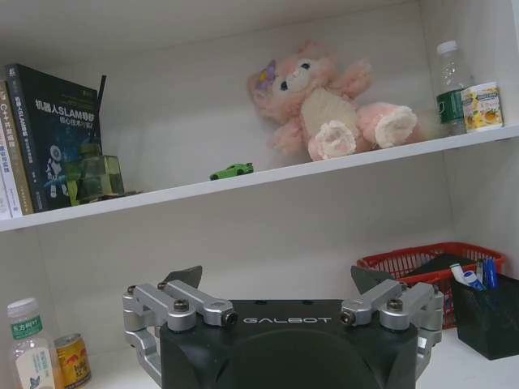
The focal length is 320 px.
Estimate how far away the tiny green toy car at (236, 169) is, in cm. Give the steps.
Real span ≈ 8.1 cm
Endpoints: (210, 175), (253, 166)
Apparent span = √((253 - 210)² + (175 - 166)²) = 44 px
Depth = focal length · real span / apparent span = 320 · 8.1 / 44 = 58.9 cm
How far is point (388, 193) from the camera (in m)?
0.735
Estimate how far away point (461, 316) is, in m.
0.532
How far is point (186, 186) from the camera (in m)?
0.497
